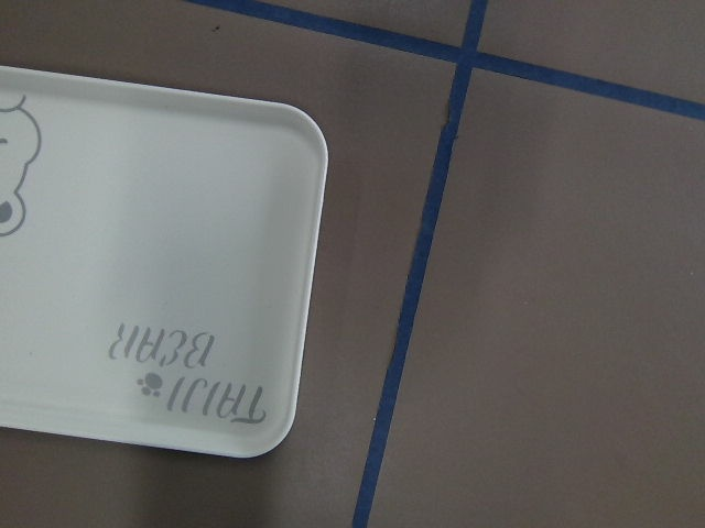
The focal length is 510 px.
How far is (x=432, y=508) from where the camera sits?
338mm

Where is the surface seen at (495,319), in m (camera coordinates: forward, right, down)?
(0.334, 0.093, 0.038)

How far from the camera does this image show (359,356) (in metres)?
0.33

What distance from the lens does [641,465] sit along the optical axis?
0.34 meters

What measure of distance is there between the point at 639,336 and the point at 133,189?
343 mm

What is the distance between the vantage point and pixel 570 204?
332 mm

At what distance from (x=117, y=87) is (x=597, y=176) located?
31.2 cm

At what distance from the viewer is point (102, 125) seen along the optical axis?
1.059 feet

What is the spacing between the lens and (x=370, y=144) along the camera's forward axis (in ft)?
1.07

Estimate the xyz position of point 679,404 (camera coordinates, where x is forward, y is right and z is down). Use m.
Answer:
(0.339, 0.217, 0.095)

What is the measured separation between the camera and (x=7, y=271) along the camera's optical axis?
12.84 inches

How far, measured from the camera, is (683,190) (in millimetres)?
333

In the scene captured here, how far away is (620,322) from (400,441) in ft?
0.54

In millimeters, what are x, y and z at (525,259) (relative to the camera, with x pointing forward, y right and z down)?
(333, 112, -2)

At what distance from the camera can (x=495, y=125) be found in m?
0.33

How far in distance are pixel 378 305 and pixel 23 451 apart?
0.25 meters

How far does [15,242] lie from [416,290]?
260 mm

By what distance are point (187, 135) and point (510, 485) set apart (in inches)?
12.26
